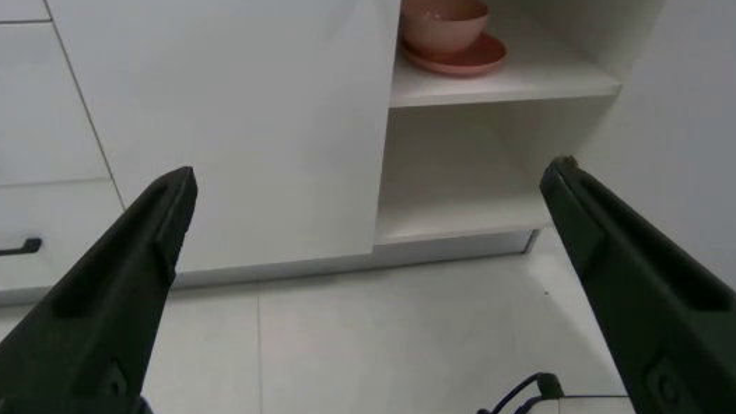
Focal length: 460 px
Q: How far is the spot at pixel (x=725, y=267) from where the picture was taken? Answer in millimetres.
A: 628
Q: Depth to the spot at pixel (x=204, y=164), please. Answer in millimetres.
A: 622
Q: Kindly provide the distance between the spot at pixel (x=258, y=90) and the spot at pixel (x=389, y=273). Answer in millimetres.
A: 480
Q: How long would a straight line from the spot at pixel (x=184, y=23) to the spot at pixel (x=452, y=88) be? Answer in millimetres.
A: 374
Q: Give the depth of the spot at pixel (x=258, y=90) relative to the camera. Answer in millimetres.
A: 571
